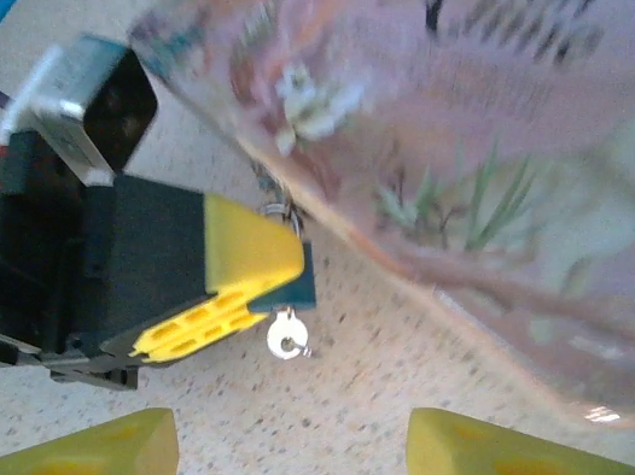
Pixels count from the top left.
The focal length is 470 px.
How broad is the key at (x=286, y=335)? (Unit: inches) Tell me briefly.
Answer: The span of the key at (x=286, y=335) from edge to edge is 0.6 in.
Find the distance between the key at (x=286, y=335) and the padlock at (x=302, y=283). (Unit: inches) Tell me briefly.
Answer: Taking depth into account, the key at (x=286, y=335) and the padlock at (x=302, y=283) are 0.8 in apart.
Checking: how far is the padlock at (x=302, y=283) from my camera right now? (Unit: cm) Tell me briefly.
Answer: The distance from the camera to the padlock at (x=302, y=283) is 16.7 cm.
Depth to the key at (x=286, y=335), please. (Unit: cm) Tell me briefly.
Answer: Measured from the camera, the key at (x=286, y=335) is 16.8 cm away.
